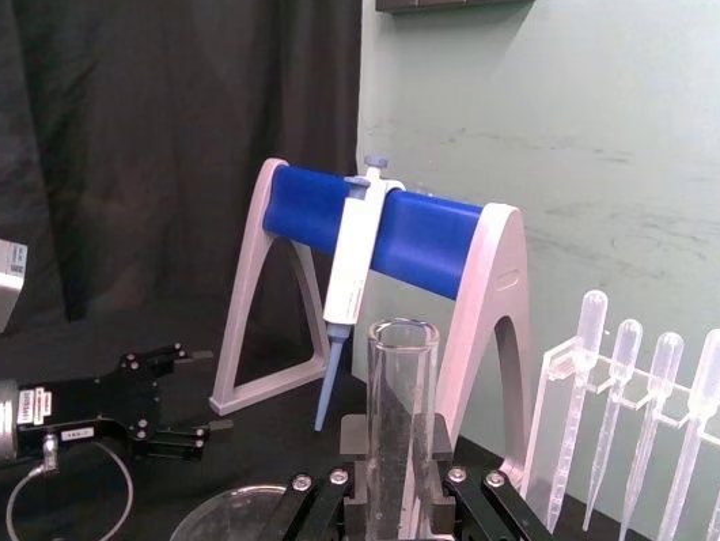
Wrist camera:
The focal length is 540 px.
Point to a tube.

<401, 396>

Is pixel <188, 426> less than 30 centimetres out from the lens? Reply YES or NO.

NO

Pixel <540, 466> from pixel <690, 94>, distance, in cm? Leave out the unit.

48.6

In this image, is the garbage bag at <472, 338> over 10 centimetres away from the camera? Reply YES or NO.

Not found

